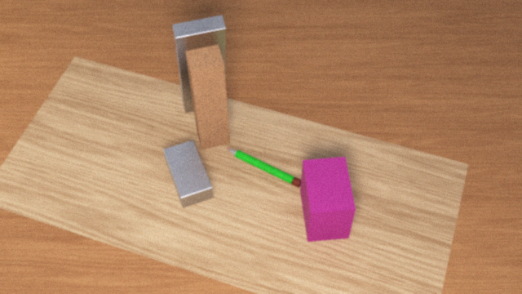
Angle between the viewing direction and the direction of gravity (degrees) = 34
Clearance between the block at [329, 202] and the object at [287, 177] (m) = 0.004
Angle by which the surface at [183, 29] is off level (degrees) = 12
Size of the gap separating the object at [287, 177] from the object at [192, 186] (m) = 0.041
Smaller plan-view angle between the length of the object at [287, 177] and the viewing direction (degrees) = 60
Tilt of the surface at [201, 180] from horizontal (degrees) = 0
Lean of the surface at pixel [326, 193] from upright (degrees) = 90
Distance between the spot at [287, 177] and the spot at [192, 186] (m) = 0.128
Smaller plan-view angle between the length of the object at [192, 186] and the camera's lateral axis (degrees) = 69
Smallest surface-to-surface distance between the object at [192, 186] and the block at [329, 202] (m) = 0.116
